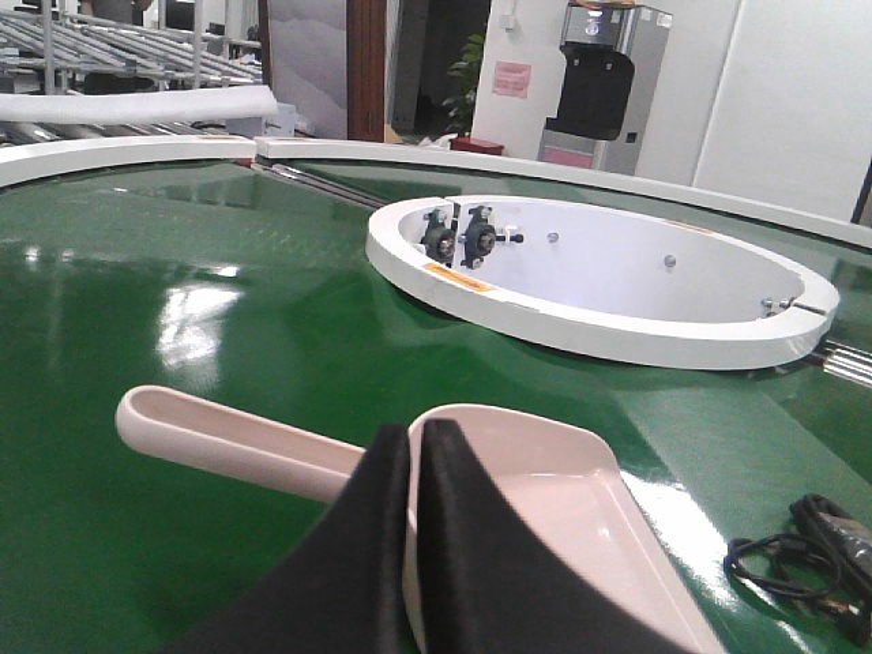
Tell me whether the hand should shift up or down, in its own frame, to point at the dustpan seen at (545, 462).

down

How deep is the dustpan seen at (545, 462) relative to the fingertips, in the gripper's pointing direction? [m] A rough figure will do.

0.26

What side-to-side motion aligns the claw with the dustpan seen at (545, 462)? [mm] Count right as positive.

+87

